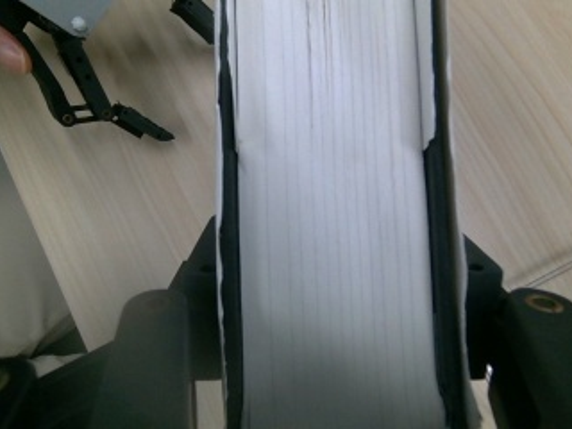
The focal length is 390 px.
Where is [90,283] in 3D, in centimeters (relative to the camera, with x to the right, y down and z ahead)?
(-13.8, 4.9, 27.5)

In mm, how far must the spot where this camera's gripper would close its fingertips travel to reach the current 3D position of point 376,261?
40

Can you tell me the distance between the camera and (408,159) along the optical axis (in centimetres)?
7.5

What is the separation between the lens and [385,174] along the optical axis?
75 mm

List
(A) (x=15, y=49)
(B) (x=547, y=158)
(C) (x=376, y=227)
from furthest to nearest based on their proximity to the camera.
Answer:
(B) (x=547, y=158)
(A) (x=15, y=49)
(C) (x=376, y=227)

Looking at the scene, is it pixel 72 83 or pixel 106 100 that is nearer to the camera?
pixel 106 100

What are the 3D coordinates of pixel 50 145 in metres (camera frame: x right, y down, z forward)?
(-0.175, -0.051, 0.289)

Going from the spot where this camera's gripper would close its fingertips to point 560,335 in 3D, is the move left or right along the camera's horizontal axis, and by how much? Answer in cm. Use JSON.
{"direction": "right", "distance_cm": 3.5}

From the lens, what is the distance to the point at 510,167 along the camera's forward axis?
0.275m

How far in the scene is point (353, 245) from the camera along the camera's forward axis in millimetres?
74

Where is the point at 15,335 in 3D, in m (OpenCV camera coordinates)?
(-0.260, 0.116, 0.373)

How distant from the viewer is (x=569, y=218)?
10.61 inches

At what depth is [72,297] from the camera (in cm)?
27.4

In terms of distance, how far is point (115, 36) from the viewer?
0.983 feet

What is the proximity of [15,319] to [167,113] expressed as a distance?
0.835 feet

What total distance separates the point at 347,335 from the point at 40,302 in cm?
39.7

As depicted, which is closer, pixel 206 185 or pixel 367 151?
pixel 367 151

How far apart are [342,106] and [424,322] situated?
4.4 centimetres

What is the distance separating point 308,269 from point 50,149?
0.286 meters

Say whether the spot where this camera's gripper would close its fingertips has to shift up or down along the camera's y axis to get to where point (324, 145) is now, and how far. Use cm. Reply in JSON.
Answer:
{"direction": "up", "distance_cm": 2.0}

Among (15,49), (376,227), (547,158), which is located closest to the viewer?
(376,227)

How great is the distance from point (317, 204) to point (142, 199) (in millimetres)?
235

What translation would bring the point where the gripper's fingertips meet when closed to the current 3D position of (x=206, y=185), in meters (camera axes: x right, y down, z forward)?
(-0.067, -0.028, 0.170)

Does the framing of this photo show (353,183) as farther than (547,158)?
No

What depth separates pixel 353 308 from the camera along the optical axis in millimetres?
73

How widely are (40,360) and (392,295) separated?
0.436m

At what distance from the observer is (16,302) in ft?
1.193
